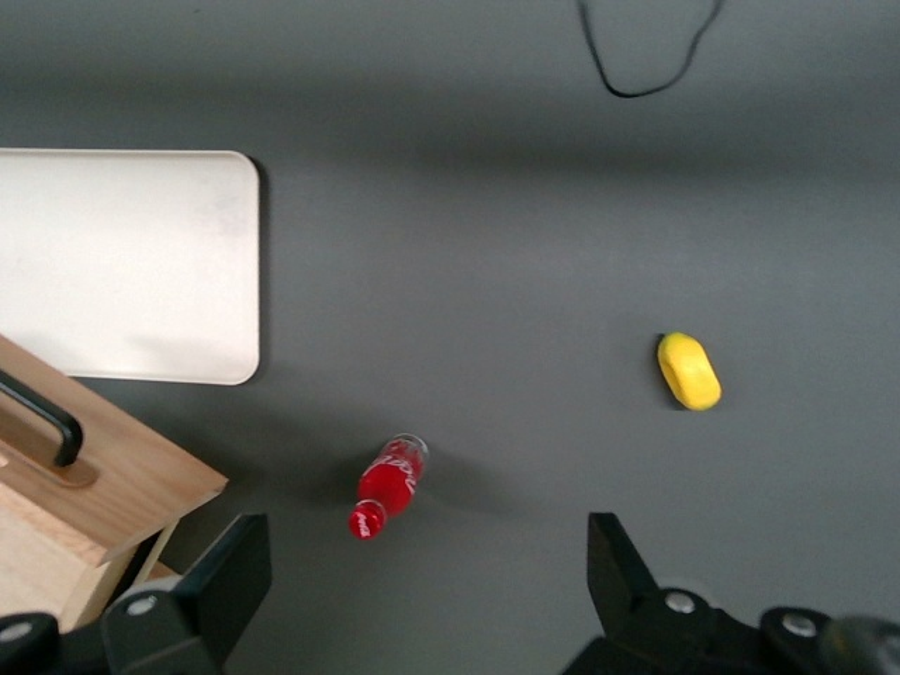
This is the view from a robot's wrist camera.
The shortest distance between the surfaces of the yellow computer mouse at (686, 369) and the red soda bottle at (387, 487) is 271 millimeters.
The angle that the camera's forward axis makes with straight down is 8 degrees.
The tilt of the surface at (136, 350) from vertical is 90 degrees.
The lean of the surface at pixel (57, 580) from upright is 74 degrees.
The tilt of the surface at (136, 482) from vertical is 3 degrees.
